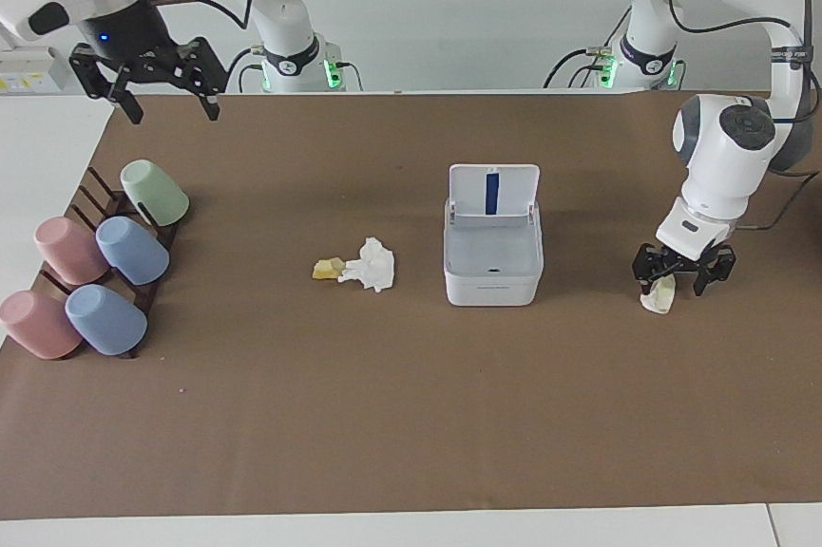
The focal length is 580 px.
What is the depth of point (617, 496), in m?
0.79
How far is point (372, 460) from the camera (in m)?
0.81
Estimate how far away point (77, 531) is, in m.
0.76
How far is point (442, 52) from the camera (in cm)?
195.0
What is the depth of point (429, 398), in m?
0.87
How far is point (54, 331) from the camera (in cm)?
84.3
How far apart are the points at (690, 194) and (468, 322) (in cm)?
39.4
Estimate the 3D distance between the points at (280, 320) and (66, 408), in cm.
31.5
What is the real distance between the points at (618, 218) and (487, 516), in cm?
54.3
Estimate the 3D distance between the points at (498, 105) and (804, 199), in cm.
61.7
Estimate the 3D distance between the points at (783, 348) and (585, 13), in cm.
125.8
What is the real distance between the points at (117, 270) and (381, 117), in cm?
54.8
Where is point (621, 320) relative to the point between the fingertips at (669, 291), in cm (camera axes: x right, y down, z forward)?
-8.1, 4.6, -1.1
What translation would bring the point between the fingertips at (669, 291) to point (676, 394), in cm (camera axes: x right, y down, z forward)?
-1.7, 14.4, -8.0
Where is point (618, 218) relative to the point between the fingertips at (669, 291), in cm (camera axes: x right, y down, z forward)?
-5.8, -11.6, 10.7
